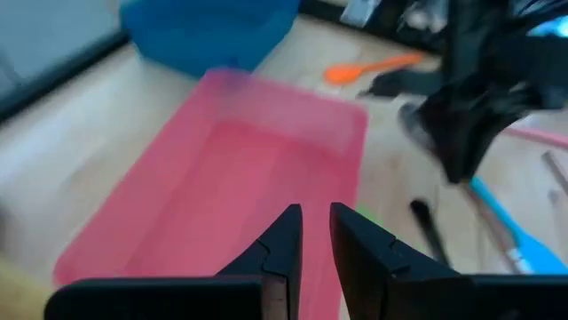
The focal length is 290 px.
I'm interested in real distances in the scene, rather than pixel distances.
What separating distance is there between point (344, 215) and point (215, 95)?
291 mm

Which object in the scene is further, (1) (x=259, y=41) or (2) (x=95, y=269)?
(1) (x=259, y=41)

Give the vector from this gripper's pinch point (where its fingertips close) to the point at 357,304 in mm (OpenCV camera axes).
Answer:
(9, 19, -32)

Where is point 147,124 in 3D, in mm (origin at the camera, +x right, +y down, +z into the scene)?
(-172, -47, 355)

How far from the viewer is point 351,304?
82mm

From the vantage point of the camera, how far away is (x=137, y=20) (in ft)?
1.23

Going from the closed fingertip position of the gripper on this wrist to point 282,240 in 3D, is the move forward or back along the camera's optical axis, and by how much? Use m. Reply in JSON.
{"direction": "back", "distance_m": 0.035}

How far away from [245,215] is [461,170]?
0.21m

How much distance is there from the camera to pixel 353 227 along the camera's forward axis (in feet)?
0.27

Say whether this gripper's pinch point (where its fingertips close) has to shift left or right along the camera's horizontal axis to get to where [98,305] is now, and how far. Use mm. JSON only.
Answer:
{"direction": "left", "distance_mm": 34}

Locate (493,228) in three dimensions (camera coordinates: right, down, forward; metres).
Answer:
(0.231, 0.072, 0.319)

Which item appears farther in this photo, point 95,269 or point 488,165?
point 488,165

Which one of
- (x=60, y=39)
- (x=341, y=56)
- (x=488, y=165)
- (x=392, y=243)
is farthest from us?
(x=60, y=39)

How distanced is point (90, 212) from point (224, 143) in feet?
0.50

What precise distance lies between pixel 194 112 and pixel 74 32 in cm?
207.7

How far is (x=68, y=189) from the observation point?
0.945 feet

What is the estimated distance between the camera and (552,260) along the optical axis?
298 mm

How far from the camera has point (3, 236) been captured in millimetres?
252

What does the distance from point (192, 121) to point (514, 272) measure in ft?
1.21

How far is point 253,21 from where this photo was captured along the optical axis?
53.9 centimetres

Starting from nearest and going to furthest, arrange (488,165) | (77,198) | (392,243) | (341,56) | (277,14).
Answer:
(392,243) < (77,198) < (488,165) < (277,14) < (341,56)

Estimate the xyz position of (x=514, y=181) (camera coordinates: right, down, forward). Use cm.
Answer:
(29.4, 2.4, 36.6)

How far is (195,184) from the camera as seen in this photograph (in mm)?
308

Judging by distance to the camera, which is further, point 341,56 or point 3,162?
point 341,56

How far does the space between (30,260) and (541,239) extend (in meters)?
0.51

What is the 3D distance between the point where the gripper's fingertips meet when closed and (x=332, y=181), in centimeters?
22.8

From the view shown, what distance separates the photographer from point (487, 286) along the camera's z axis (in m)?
0.04
